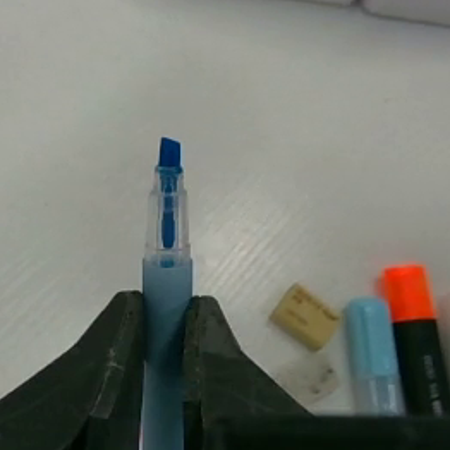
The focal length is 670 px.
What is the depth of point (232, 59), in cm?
42.8
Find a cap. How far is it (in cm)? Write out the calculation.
Pixel: (404, 287)
Opposite edges: (402, 267), (412, 321)
Span in the image = sqrt((412 - 402)^2 + (321 - 267)^2) = 55 px
Physical span ≈ 3.1 cm
Distance from the camera = focal length * physical span / span in the image = 670 * 3.1 / 55 = 37.8 cm
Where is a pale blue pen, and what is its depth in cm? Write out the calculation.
Pixel: (375, 363)
Opposite edges: (349, 360), (395, 354)
Span in the image = sqrt((395 - 349)^2 + (360 - 354)^2) = 46 px
Physical span ≈ 2.4 cm
Distance from the camera = focal length * physical span / span in the image = 670 * 2.4 / 46 = 35.0 cm
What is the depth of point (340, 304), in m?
0.378
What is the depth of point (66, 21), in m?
0.414
